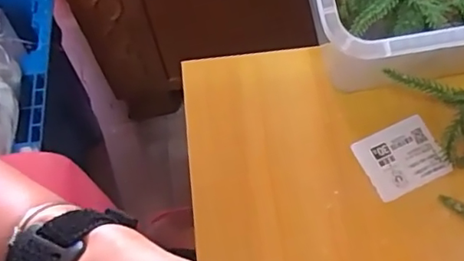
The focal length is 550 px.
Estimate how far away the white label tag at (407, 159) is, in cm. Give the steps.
Edge pixels: (366, 175), (436, 140)
Real size ≈ 5.6 cm
Size in the image = √((436 - 366)² + (175 - 140)²) = 78 px
Depth = focal length × real size / size in the image = 550 × 5.6 / 78 = 39.5 cm
